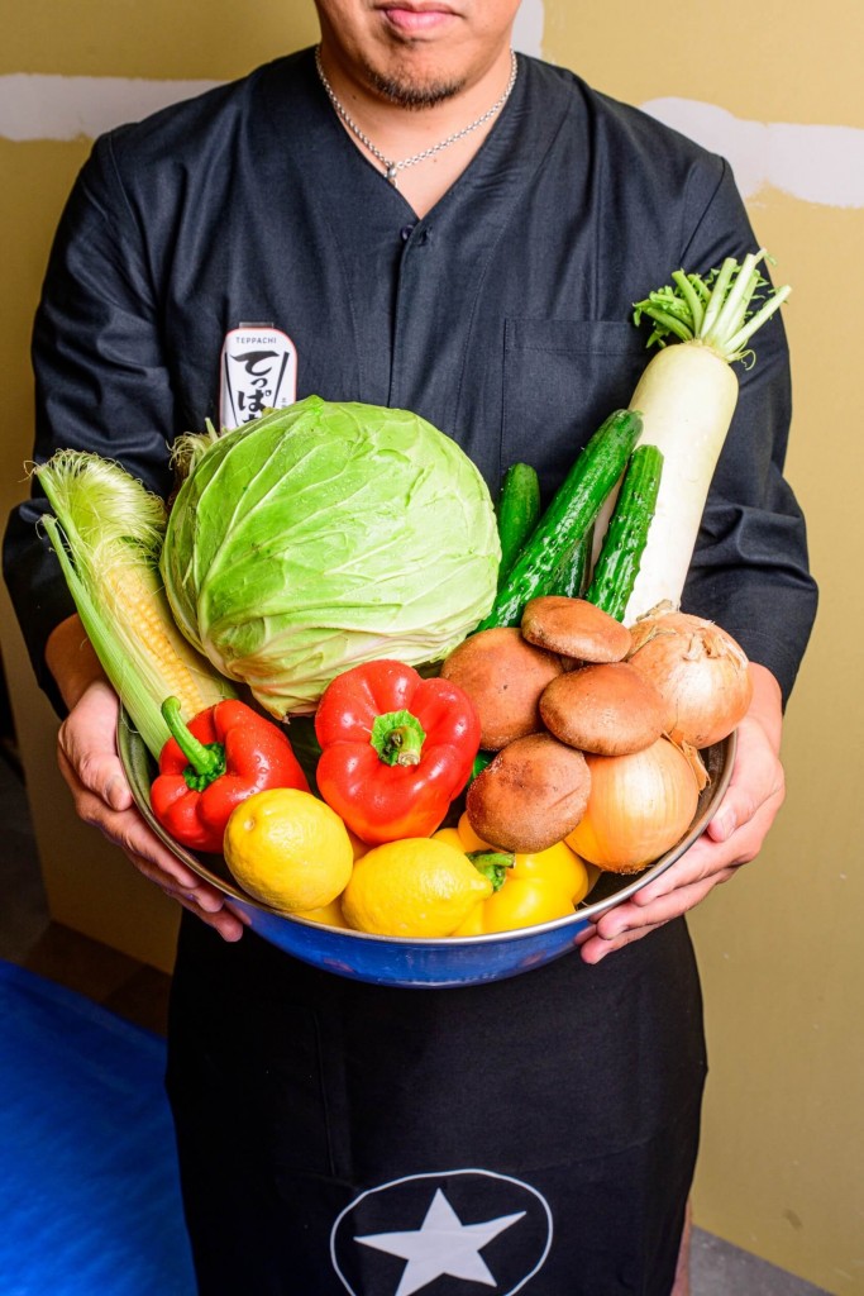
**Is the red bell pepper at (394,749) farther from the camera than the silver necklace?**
No

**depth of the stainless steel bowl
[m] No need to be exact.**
Roughly 0.92 metres

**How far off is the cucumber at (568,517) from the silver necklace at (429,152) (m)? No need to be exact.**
Roughly 0.34 metres

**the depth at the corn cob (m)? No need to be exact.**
Roughly 1.09 metres

